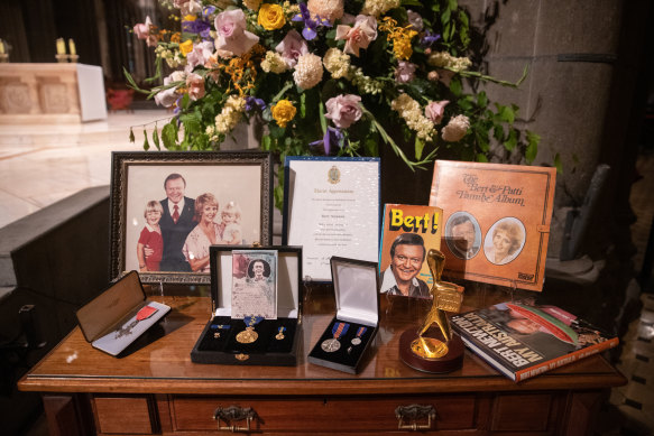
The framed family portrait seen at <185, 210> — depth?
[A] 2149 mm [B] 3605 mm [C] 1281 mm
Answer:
C
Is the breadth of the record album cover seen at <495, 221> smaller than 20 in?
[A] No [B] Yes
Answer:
B
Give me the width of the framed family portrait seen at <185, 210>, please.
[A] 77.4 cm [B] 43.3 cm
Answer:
B
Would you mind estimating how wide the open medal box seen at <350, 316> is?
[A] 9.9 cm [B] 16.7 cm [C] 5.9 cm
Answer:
A
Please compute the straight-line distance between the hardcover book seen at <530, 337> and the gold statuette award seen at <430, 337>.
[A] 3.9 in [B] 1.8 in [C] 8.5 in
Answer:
C
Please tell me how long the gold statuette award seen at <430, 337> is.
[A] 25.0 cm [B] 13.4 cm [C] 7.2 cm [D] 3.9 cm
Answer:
A
